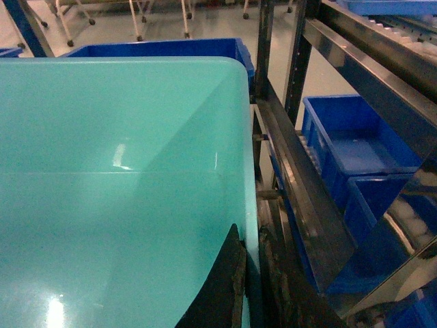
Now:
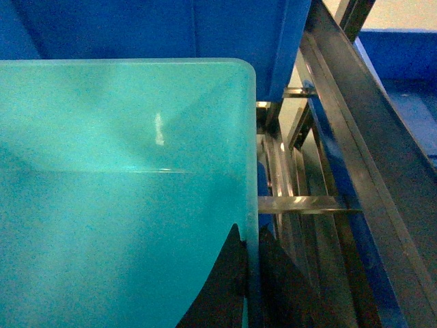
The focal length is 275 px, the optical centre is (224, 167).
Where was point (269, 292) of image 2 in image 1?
on the gripper
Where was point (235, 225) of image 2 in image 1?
on the gripper
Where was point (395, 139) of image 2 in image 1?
[302, 153]
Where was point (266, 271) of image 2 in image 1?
on the gripper
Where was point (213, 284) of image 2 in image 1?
on the gripper
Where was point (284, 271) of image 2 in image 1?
on the gripper
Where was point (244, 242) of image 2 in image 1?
on the gripper
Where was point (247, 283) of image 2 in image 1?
on the gripper
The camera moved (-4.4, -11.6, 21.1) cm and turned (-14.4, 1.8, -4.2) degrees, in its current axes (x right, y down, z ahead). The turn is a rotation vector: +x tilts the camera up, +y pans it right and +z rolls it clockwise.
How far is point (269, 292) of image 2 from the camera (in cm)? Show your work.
Match in image 1: it moves with the camera, so can't triangulate
Estimated depth ≈ 7.6 cm
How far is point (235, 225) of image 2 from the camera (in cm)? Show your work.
Match in image 1: it moves with the camera, so can't triangulate
Estimated depth ≈ 9.9 cm
